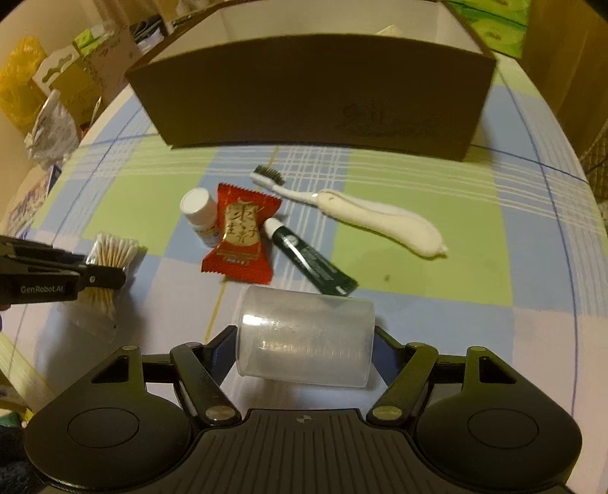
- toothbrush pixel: (353, 211)
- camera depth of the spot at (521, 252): 18 cm.
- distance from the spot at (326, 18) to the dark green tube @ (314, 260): 37 cm.
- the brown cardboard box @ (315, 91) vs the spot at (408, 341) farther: The brown cardboard box @ (315, 91).
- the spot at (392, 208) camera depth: 20 cm.
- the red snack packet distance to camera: 19 cm.
